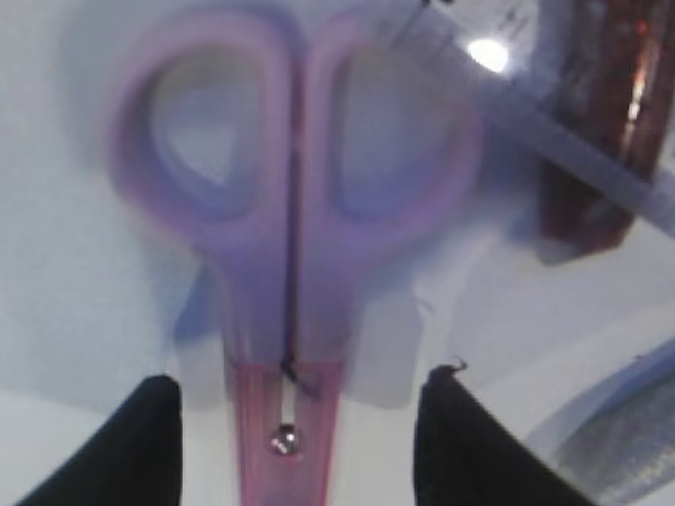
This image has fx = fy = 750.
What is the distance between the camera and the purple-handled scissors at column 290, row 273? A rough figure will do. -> 5 in
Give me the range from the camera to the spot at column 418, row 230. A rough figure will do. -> 5 in
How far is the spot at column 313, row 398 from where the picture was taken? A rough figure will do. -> 5 in
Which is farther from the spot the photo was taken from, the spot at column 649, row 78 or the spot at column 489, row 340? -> the spot at column 489, row 340
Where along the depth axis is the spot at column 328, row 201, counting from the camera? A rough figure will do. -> 4 in
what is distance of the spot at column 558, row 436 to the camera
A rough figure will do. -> 6 in
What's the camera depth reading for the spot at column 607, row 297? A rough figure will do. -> 5 in
